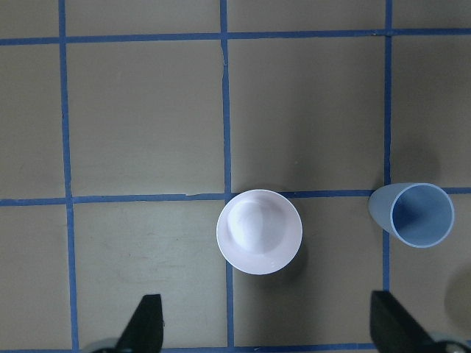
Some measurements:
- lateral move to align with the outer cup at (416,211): right: 23.8 cm
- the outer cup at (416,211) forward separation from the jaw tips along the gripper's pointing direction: 32.4 cm
